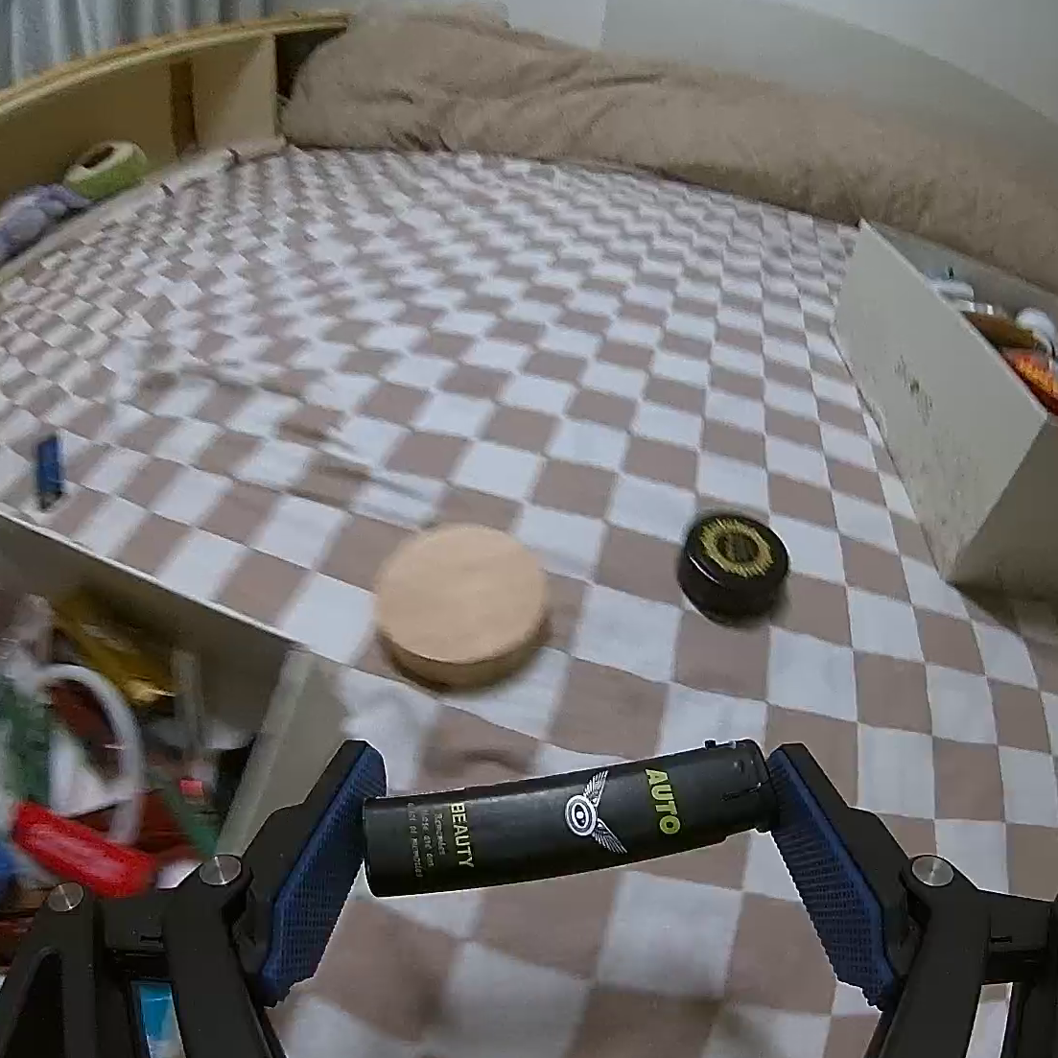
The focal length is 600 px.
> If a horizontal line sweeps up the photo from its bottom edge, which would it touch first, the wooden round lid or the black tube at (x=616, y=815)?
the black tube
> In a depth visualization where nearer surfaces are drawn brighter, which would appear darker, the black tube or the wooden round lid?
the wooden round lid
> If the wooden round lid were moved to exactly where the black tube is, would it look smaller in the photo?
no
> Suppose I mirror this picture across its horizontal axis. Would the box at (x=1026, y=504) then appear on the right or left?
right
> Is the box at (x=1026, y=504) closer to the image's right edge than to its left edge?
yes
